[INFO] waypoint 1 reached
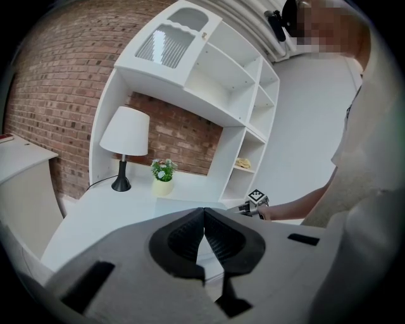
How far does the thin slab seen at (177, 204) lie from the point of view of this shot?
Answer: Around 43.7cm.
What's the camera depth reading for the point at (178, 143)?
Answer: Around 68.7cm.
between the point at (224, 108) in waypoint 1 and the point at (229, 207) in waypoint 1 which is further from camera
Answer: The point at (224, 108) in waypoint 1.
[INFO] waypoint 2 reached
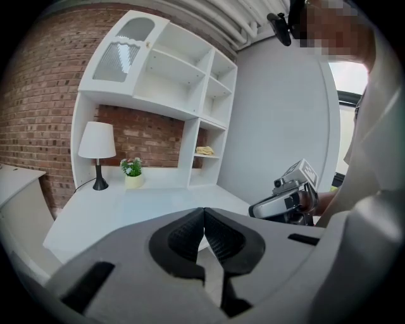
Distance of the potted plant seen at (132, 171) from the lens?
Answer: Around 47.5cm.
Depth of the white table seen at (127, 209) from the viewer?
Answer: Around 33.5cm.
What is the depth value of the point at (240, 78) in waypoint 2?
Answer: Around 99.3cm.
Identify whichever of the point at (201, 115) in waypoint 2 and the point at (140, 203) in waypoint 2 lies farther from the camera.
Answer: The point at (201, 115) in waypoint 2.
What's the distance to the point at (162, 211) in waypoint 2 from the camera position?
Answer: Around 40.7cm.
